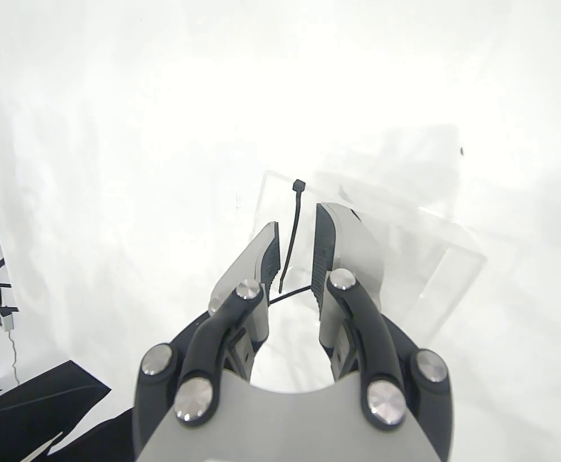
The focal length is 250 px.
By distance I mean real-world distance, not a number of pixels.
How much is the distance from the spot at (368, 27) to the spot at (82, 289)? Between the spot at (368, 27) and the spot at (82, 289), the distance is 0.390 m.
how far the spot at (481, 321) from the spot at (383, 171) Measured point to point, the spot at (481, 321) and the spot at (383, 171) are 0.089 m apart.
please estimate depth for the spot at (515, 338) The z-distance from the camera to the spot at (515, 338) is 0.116 m.
